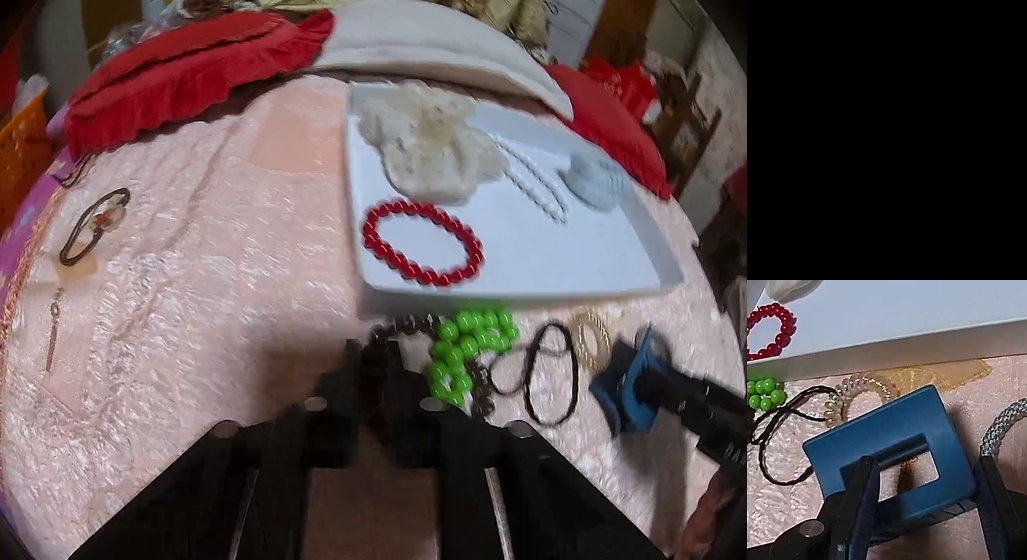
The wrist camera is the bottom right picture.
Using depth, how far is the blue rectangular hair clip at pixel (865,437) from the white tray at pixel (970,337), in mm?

roughly 63 millimetres

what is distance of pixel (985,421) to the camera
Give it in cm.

roughly 14.1 centimetres

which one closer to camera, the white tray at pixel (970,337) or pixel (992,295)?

the white tray at pixel (970,337)

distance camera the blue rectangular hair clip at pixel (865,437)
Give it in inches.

roughly 5.1 inches

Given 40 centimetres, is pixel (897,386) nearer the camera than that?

yes

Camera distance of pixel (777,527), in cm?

roughly 16.5 centimetres

